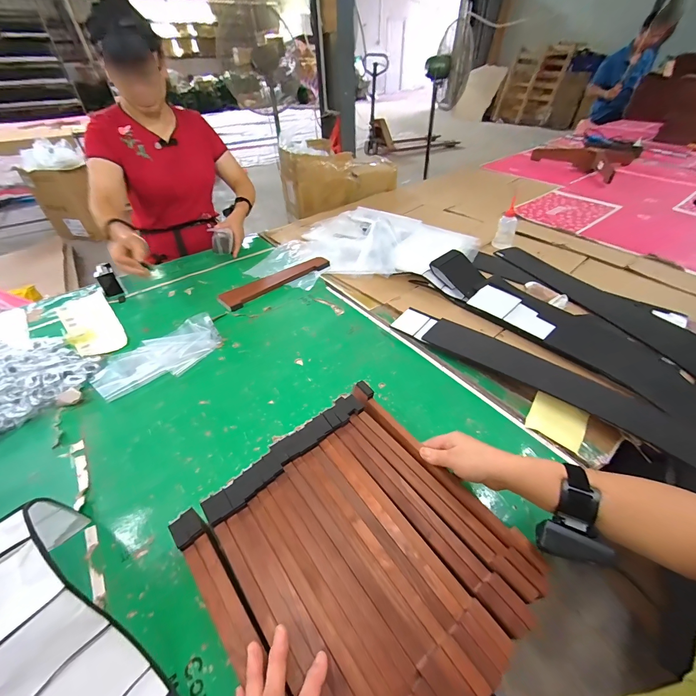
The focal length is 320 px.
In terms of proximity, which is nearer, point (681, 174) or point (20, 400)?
point (20, 400)

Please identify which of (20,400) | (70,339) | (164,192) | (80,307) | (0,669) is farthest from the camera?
(164,192)

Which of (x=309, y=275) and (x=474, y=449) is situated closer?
(x=474, y=449)

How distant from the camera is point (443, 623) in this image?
0.349 metres

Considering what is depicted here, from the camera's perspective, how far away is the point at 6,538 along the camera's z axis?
1.088ft

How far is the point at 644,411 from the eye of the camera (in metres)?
0.562

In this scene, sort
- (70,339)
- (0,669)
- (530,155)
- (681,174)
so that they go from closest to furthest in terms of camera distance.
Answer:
(0,669)
(70,339)
(681,174)
(530,155)

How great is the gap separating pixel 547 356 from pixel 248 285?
0.790 meters

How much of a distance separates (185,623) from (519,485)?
0.441 metres

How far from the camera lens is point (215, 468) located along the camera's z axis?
0.532m

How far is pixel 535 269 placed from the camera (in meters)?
0.925

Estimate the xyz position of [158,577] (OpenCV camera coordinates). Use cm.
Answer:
(-25.0, 30.4, 42.0)

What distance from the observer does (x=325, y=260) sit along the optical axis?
3.400ft

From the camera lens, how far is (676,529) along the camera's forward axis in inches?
12.44

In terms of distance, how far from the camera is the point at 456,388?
2.120 feet

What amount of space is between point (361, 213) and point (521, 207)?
2.150 feet

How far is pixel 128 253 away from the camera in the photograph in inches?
30.73

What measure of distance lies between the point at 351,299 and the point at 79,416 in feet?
2.154

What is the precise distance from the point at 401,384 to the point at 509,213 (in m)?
0.704

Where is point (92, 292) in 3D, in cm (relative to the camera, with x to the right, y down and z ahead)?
(-76.4, -16.5, 95.1)

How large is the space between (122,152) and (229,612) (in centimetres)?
122.5

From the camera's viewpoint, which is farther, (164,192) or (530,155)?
(530,155)

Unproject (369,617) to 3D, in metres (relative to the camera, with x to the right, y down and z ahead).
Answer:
(0.023, 0.296, 0.350)
